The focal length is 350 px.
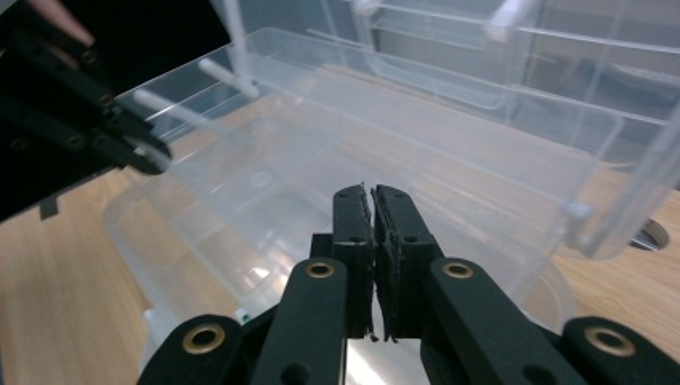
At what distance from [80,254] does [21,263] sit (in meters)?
0.067

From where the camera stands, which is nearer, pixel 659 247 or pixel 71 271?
pixel 659 247

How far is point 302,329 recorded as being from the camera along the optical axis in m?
0.055

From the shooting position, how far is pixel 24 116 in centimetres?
17.6

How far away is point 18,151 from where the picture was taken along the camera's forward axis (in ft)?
0.584

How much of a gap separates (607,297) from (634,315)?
0.068 feet

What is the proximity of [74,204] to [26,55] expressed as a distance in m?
0.366

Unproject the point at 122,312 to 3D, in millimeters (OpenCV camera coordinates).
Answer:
(-208, 115, 333)

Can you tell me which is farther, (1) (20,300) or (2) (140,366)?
(1) (20,300)

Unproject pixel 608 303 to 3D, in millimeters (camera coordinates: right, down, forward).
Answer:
(229, 95, 294)

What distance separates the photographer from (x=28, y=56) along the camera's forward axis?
16.6 centimetres

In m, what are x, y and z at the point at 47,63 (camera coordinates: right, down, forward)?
(-0.145, -0.064, 0.172)

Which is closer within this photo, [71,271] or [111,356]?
[111,356]

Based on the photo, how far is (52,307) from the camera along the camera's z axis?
1.131 feet

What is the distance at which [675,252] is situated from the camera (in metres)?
0.324

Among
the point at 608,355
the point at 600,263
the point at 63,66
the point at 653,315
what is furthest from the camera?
the point at 600,263

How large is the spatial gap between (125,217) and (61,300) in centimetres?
14.1

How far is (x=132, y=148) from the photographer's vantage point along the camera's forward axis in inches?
8.45

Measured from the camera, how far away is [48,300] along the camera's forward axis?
35.1cm

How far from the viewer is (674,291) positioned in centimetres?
29.7

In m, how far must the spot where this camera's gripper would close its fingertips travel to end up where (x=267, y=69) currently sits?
0.278

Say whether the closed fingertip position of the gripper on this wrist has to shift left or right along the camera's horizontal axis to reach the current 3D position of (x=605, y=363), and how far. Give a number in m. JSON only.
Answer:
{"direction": "right", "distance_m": 0.030}

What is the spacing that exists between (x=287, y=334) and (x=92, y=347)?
0.353 meters

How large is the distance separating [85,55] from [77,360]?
0.266m

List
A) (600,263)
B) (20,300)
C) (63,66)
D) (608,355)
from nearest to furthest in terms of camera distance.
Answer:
(608,355) < (63,66) < (600,263) < (20,300)

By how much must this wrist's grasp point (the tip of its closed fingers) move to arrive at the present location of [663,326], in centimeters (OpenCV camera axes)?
(25.0, 10.1, 16.5)

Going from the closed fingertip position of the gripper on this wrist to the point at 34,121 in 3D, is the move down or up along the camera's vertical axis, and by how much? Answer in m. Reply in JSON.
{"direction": "up", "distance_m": 0.043}
